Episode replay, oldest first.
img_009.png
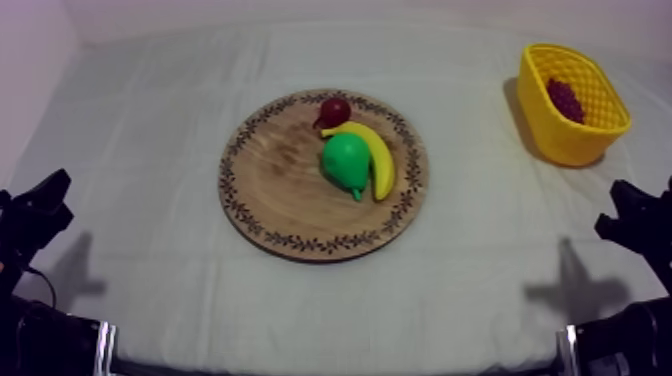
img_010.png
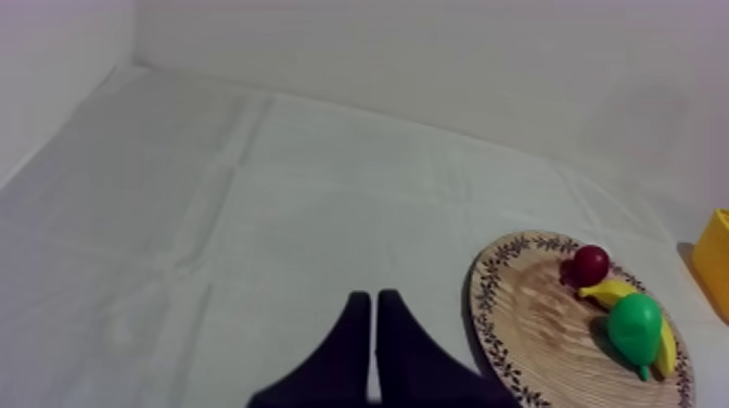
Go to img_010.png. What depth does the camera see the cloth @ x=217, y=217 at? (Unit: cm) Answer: 39.8 cm
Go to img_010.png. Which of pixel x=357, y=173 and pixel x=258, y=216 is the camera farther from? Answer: pixel x=357, y=173
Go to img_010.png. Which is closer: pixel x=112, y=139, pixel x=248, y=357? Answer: pixel x=248, y=357
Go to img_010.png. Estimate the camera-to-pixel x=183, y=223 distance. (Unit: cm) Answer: 37.8 cm
